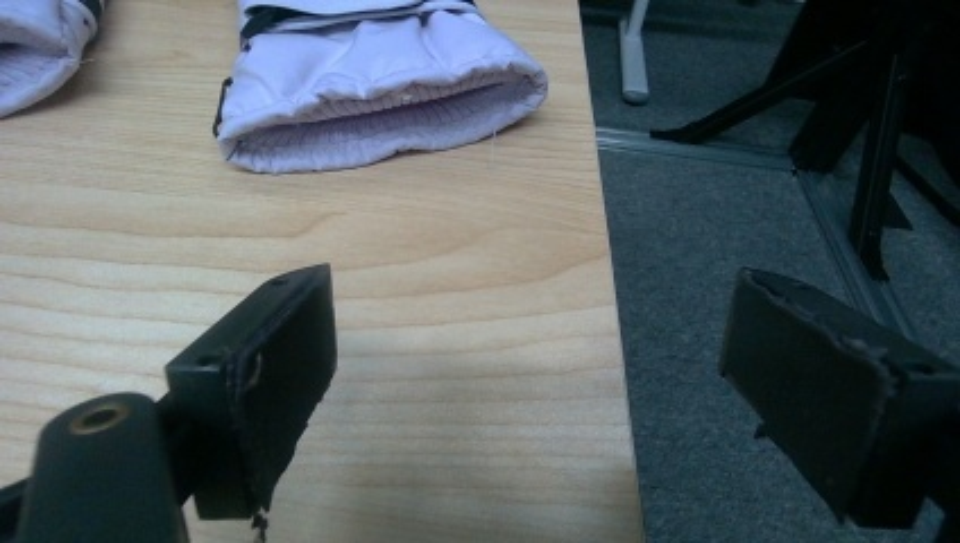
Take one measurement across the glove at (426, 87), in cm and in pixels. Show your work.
True size ≈ 11.7 cm
Opposite edges: (225, 87), (546, 87)
Apparent size = 546 − 225 = 321 px
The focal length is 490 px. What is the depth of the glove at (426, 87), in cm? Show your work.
Distance = focal length × true size ÷ apparent size = 490 × 11.7 ÷ 321 = 17.9 cm
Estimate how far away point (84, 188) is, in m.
0.168
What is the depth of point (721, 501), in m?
0.709
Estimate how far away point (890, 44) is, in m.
0.909
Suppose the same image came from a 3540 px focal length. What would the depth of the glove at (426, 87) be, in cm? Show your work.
Distance = focal length × true size ÷ apparent size = 3540 × 11.7 ÷ 321 = 129.0 cm
